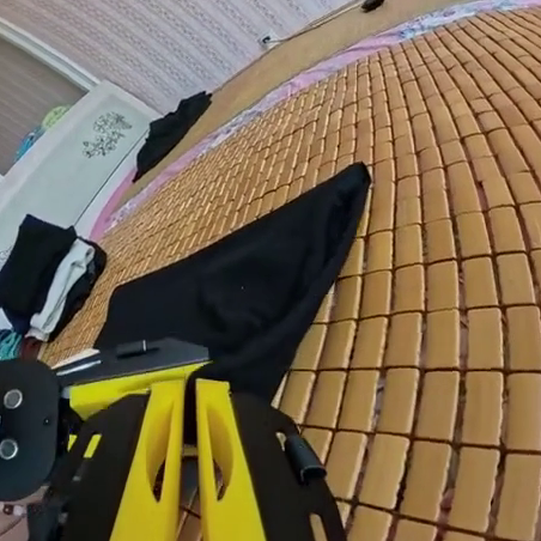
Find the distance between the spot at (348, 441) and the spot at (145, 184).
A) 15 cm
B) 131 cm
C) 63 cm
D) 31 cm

B

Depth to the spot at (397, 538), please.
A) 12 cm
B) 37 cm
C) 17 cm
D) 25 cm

A

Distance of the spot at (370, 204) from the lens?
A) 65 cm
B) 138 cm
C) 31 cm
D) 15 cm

C

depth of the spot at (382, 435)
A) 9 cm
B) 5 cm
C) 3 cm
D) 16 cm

D

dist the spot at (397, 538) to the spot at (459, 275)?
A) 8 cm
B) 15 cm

B

